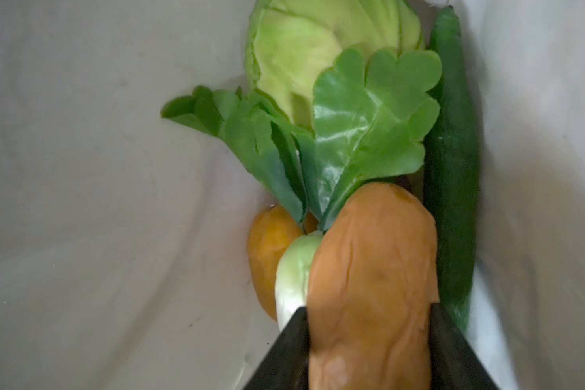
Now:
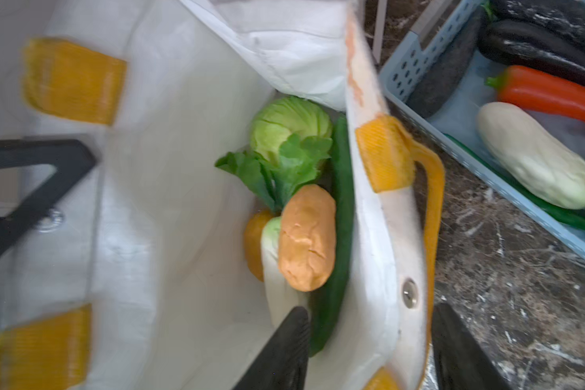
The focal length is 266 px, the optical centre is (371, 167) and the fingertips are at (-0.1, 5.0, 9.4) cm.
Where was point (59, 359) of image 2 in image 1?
out of view
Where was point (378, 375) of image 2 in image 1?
out of view
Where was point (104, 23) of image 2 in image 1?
out of view
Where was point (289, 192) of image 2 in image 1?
[339, 191]
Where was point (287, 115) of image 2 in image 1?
out of view
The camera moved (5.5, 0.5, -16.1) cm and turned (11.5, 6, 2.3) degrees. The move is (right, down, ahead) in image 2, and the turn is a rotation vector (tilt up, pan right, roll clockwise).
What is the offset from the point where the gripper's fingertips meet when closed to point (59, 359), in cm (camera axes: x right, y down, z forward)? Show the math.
Same point in image 1: out of view, so can't triangulate
Depth ≈ 14.8 cm
Right of the camera ≈ -17.5 cm
Down from the camera ≈ 10.0 cm
Offset = (right, down, depth) − fingertips = (-17.5, 10.0, 14.8) − (-0.1, 5.0, 9.4) = (-17.4, 5.0, 5.4) cm
Would the fingertips close on that exact spot? no
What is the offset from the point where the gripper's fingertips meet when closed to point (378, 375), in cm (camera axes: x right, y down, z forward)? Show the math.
Same point in image 1: out of view, so can't triangulate
Depth ≈ 16.9 cm
Right of the camera ≈ 0.5 cm
Down from the camera ≈ 12.4 cm
Offset = (right, down, depth) − fingertips = (0.5, 12.4, 16.9) − (-0.1, 5.0, 9.4) = (0.6, 7.4, 7.5) cm
Would the fingertips close on that exact spot? no
